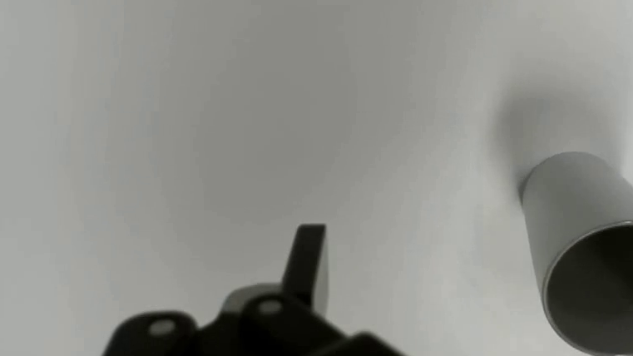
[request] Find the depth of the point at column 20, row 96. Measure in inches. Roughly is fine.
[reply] 18 inches
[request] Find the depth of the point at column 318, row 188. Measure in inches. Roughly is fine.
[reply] 18 inches
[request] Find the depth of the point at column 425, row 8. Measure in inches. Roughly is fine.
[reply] 15 inches
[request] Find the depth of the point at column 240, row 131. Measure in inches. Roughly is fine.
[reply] 18 inches
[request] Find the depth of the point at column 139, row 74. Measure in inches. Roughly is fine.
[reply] 17 inches
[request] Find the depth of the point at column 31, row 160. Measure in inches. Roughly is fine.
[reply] 19 inches
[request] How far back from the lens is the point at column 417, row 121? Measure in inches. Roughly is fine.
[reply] 17 inches
